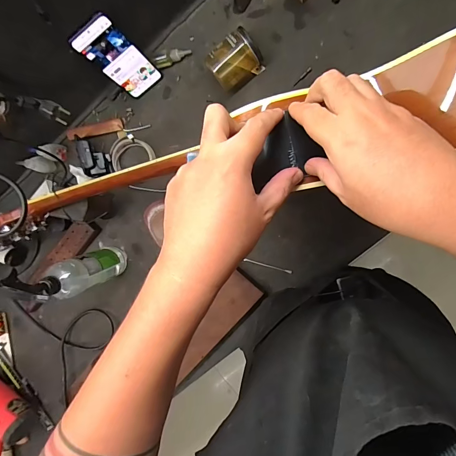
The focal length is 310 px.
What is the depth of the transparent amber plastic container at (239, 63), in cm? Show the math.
Edges: (213, 76), (255, 45)
Real size across the line of sight ≈ 9.5 cm
Size in the image = √((255 - 213)² + (76 - 45)²) = 52 px
Distance = focal length · real size / size in the image = 310 · 9.5 / 52 = 56.6 cm
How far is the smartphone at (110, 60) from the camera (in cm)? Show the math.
Edges: (84, 25), (147, 91)
Real size across the line of sight ≈ 16.1 cm
Size in the image = √((147 - 84)² + (91 - 25)²) = 91 px
Distance = focal length · real size / size in the image = 310 · 16.1 / 91 = 54.8 cm
